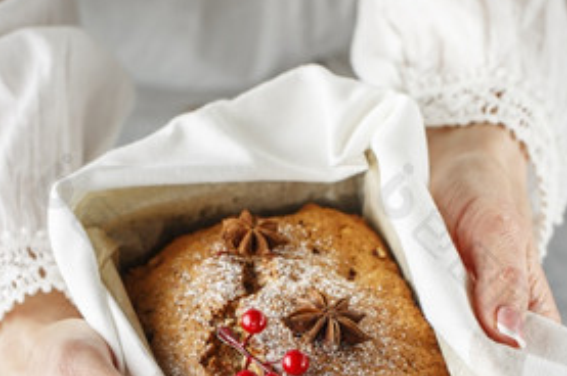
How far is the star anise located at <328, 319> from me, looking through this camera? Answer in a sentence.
The depth is 29.6 inches.

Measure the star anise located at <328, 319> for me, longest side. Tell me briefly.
Looks like 1.4 inches.

